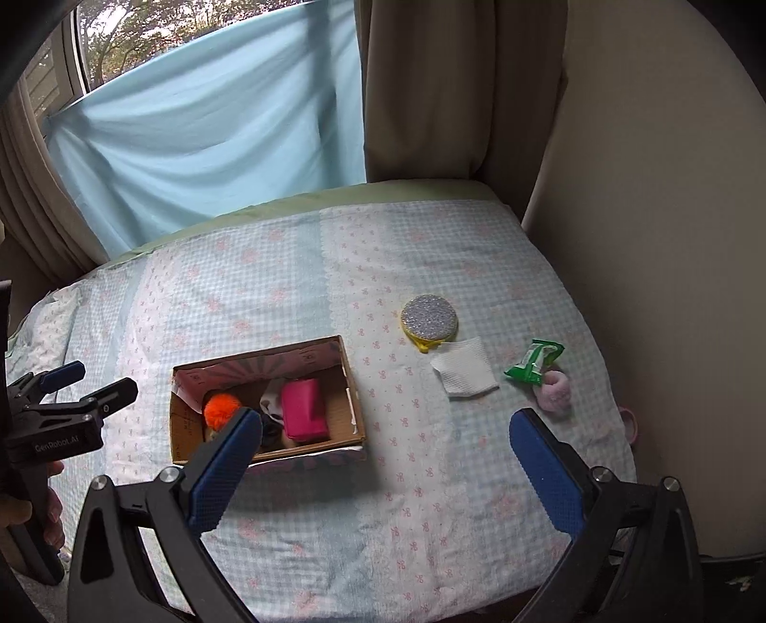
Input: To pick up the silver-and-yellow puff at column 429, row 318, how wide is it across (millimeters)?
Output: 109 millimeters.
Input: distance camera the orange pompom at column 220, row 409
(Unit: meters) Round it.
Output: 0.43 meters.
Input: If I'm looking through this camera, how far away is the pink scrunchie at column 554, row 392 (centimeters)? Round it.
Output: 43 centimeters.
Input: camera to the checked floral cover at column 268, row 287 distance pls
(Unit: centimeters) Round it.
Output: 62 centimeters.
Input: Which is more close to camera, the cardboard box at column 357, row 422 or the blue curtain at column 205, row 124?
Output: The cardboard box.
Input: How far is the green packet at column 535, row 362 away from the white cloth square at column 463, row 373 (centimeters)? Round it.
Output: 13 centimeters.
